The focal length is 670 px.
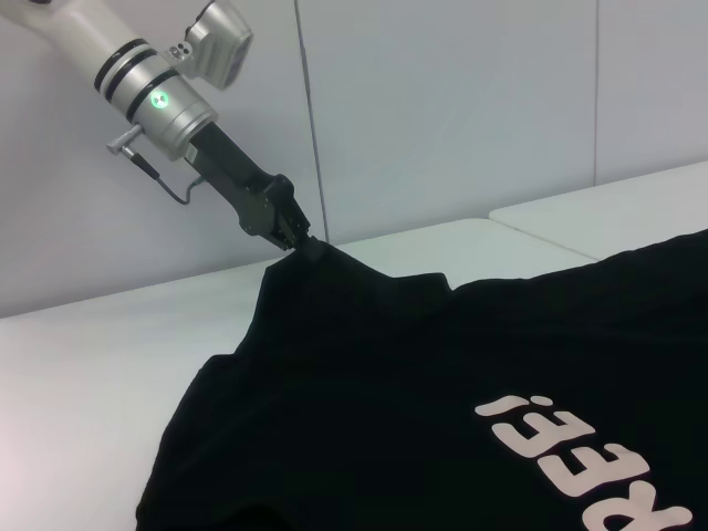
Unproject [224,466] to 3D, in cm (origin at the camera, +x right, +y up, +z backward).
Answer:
(-7.9, -11.5, -38.7)

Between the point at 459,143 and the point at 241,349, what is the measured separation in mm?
431

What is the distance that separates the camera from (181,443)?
0.414 m

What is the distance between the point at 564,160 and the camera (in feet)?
2.959

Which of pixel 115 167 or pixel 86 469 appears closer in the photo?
pixel 86 469

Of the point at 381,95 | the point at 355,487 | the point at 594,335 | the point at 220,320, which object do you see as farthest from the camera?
the point at 381,95

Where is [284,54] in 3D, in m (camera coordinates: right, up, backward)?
(-0.082, 0.229, -0.727)

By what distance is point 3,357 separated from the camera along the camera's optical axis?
592 mm

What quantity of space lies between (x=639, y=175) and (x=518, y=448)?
0.693 metres

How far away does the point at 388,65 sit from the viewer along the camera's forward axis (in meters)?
0.772

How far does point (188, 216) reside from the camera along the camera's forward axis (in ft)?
2.436

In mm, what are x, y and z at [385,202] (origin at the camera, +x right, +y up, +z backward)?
(30, 79, -825)

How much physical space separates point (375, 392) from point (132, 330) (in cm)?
27.9

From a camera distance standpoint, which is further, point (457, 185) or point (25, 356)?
point (457, 185)

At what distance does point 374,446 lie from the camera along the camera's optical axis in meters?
0.393

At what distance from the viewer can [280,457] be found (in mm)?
392

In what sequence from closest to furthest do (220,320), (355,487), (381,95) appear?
(355,487)
(220,320)
(381,95)

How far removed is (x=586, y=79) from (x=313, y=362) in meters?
0.589

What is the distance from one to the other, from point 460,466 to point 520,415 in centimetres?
6.1

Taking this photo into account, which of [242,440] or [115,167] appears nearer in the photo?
[242,440]

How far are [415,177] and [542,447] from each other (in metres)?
0.499

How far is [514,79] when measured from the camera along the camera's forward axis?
835 millimetres

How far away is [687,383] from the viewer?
1.398 feet
